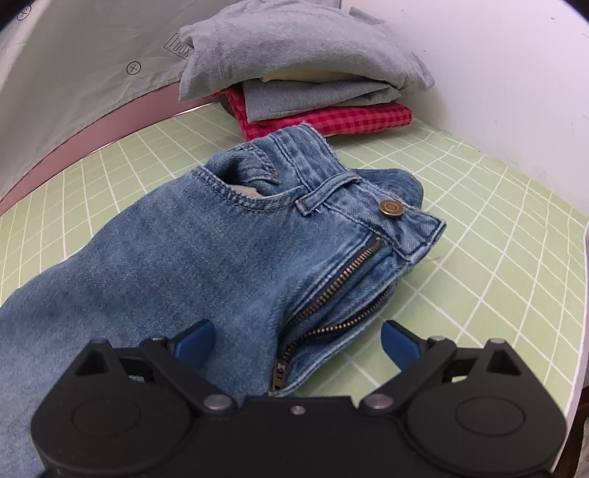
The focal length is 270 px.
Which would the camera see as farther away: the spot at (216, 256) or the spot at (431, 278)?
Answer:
the spot at (431, 278)
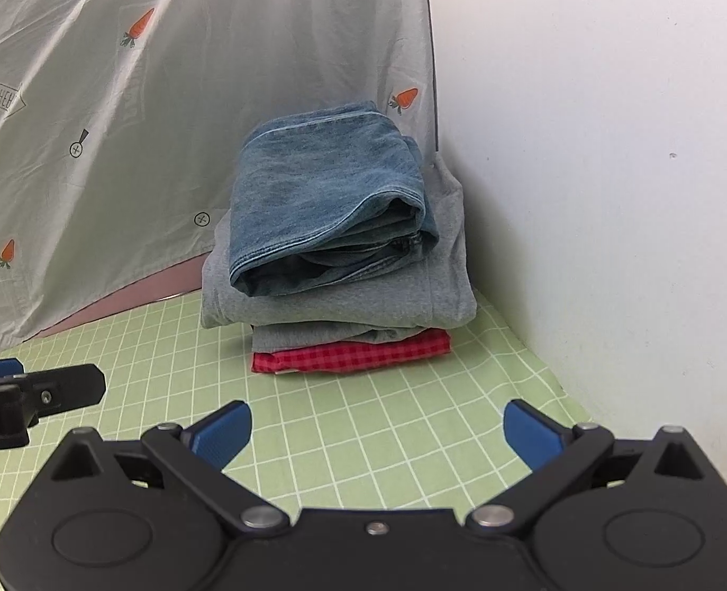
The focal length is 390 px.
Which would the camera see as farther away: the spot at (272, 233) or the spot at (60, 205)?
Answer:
the spot at (60, 205)
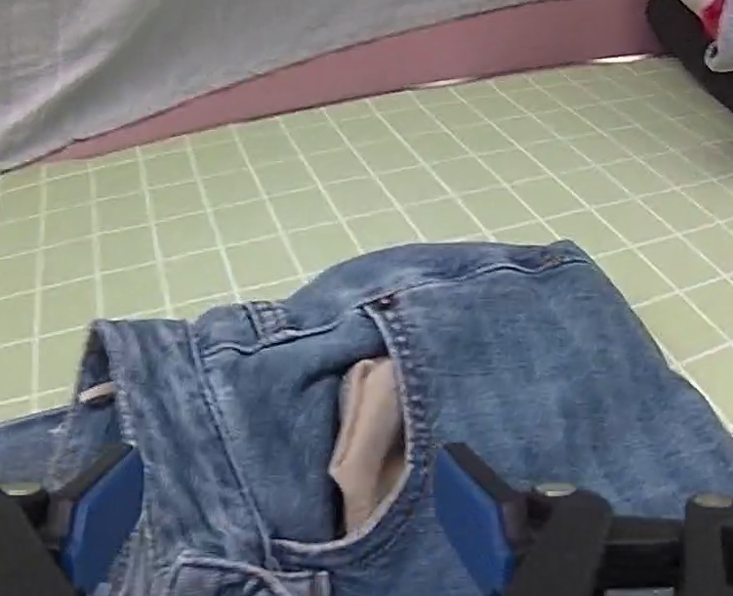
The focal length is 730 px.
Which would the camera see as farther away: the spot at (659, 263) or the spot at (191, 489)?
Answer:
the spot at (659, 263)
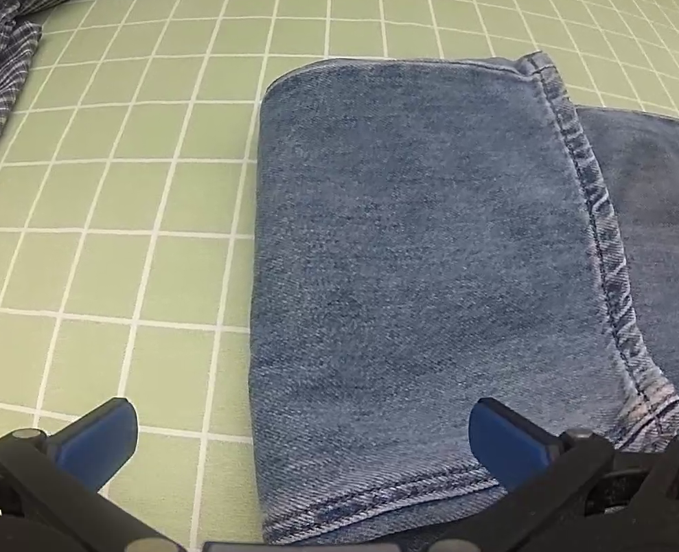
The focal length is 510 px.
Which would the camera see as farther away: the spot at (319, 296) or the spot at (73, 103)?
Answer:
the spot at (73, 103)
